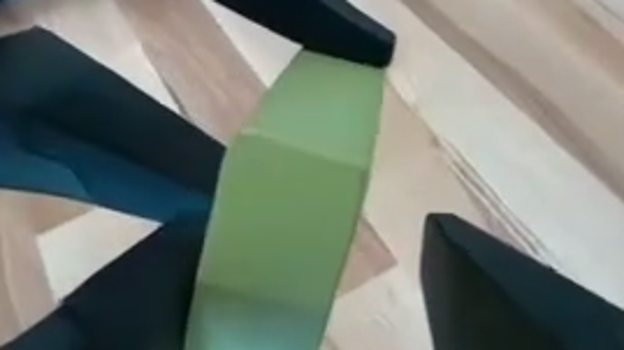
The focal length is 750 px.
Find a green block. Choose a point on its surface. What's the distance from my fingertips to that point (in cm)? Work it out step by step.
Where the fingertips would meet: pixel (328, 251), depth ≈ 11.0 cm
Green block: pixel (295, 168), depth ≈ 9.0 cm
Forward = object depth − fingertip depth = 9.0 − 11.0 = -2.0 cm
Right of the fingertips ≈ -0.6 cm
Down from the fingertips ≈ -1.3 cm
Total distance = √(forward² + right² + down²) = √((-2.0)² + (-0.6)² + (-1.3)²) = 2.5 cm
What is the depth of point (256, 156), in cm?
9.1
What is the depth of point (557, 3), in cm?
37.3
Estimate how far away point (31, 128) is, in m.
0.129
